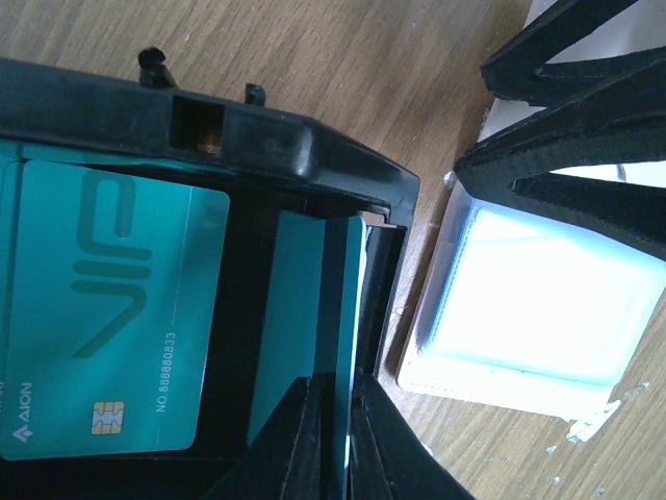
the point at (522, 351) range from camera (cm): 16
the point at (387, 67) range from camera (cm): 14
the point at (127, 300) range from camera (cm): 12
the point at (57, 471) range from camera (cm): 12
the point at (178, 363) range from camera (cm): 13
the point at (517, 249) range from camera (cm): 15
